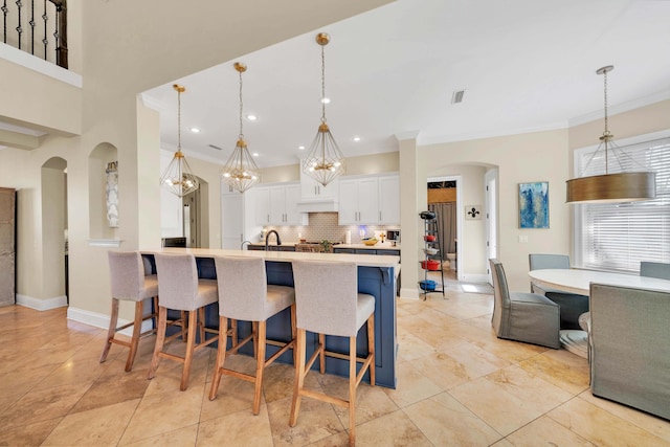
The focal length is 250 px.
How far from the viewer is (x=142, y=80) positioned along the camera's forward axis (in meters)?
3.02

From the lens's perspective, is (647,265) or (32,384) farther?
(647,265)

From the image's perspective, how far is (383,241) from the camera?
17.8 ft

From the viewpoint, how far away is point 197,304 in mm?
2135

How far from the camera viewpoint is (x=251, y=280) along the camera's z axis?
6.06ft

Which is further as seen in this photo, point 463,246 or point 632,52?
point 463,246

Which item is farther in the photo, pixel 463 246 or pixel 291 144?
pixel 463 246

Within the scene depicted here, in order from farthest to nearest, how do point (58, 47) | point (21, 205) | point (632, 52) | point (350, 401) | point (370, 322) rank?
1. point (21, 205)
2. point (58, 47)
3. point (632, 52)
4. point (370, 322)
5. point (350, 401)

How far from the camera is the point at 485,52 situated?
242 cm

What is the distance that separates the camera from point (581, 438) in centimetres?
157

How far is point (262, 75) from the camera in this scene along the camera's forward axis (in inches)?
110

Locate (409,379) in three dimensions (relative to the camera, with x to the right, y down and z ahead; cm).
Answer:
(64, 133, 217)

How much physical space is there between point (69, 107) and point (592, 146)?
723 centimetres

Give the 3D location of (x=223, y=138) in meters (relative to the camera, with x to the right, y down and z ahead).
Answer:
(-2.07, -1.57, 4.70)

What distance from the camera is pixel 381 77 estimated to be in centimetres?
283

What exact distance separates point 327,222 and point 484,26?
4.42m

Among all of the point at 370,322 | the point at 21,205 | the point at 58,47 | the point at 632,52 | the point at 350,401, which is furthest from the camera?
the point at 21,205

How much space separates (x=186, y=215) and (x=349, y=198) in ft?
14.1

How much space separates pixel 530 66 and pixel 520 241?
2.73 m

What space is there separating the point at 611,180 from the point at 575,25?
4.48 feet

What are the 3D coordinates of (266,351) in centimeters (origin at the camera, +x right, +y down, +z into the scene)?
(-67, 124, 246)

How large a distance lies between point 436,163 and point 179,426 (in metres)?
4.89

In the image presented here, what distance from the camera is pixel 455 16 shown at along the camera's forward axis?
6.64 ft
